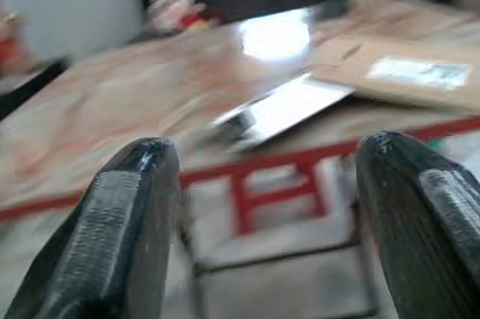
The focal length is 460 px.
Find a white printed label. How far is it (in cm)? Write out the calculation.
Location: (396, 70)
Endpoints: (372, 68), (468, 78)
Size in pixels = √((468 - 372)² + (78 - 68)²) = 97 px
True size ≈ 10.3 cm
Depth = focal length · true size / size in pixels = 460 · 10.3 / 97 = 48.8 cm
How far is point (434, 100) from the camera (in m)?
0.474
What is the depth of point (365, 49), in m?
0.584
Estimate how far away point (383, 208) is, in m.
0.087
